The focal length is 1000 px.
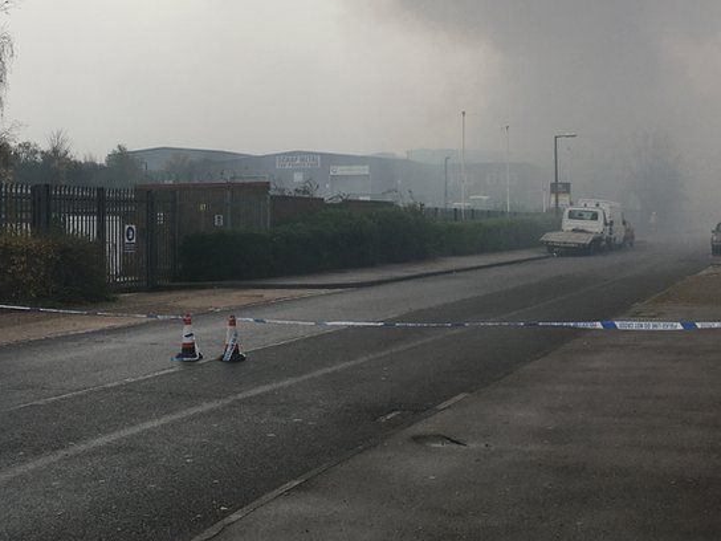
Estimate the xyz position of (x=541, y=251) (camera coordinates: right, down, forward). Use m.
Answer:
(8.82, -0.95, 49.47)

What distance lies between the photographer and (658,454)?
292 inches

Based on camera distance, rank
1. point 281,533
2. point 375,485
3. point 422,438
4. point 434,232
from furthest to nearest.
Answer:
point 434,232 > point 422,438 > point 375,485 > point 281,533

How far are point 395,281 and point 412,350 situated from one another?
15.1 metres

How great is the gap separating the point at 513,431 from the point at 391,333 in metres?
7.14

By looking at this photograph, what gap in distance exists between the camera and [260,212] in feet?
103

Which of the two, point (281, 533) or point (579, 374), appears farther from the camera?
point (579, 374)

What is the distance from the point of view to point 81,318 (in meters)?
17.3

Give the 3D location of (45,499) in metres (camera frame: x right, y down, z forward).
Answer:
(-1.95, 1.42, 6.15)

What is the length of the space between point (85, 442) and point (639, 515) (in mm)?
4177

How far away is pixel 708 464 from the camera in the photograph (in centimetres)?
712

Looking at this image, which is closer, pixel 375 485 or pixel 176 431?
pixel 375 485

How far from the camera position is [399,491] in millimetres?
6373

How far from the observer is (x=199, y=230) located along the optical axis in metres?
27.2

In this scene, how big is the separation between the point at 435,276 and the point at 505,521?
25419 millimetres

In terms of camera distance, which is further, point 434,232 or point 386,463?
point 434,232

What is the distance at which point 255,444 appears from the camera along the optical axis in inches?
303

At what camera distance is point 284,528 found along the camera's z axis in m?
5.56

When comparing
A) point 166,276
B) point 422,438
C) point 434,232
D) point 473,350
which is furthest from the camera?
point 434,232

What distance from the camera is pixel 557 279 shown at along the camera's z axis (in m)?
28.9

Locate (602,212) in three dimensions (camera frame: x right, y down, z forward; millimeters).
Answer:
(11727, -2814, 49251)

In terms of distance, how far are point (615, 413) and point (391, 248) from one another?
27743mm

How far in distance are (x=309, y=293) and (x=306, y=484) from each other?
56.9 feet
